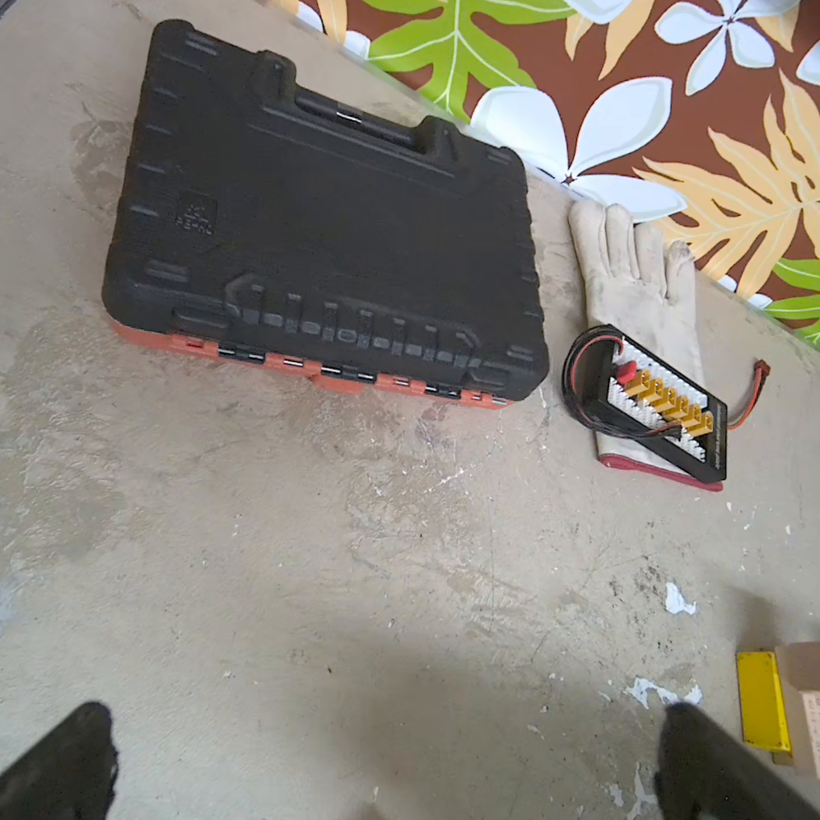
Euclidean distance, fingertips → the black tool case near x=320, y=246 (centimetres)? -> approximately 26.7 cm
Euclidean distance, fingertips → the yellow block near x=765, y=729 (centimetres)? -> approximately 41.5 cm
